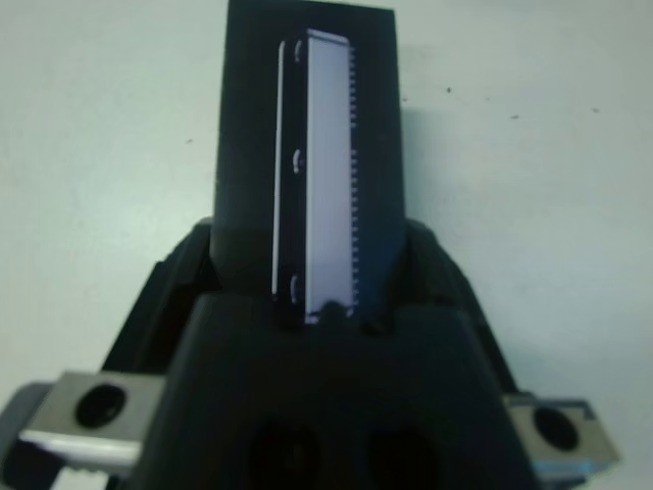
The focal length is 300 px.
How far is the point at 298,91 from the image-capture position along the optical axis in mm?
90

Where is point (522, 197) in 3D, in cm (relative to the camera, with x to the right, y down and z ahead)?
(8.8, -2.1, 12.5)

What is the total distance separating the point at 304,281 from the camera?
0.081 metres

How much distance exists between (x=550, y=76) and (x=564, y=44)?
19mm

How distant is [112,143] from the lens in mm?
144

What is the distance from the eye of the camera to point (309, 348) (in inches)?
2.03

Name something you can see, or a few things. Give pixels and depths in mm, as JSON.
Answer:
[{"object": "striped lid", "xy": [327, 163], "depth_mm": 87}]

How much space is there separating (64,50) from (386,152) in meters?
0.182

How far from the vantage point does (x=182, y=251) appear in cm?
8.6

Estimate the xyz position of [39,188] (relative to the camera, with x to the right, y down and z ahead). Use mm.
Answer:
(-131, -28, 143)

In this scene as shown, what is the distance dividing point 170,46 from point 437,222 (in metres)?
0.153

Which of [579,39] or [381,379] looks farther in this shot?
[579,39]

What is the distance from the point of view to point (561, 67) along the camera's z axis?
0.131 metres

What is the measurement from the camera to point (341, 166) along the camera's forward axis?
88 millimetres

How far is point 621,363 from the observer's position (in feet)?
0.370

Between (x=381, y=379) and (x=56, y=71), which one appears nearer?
(x=381, y=379)

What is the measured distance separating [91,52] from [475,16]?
0.191m

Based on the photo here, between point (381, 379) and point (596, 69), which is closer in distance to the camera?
point (381, 379)
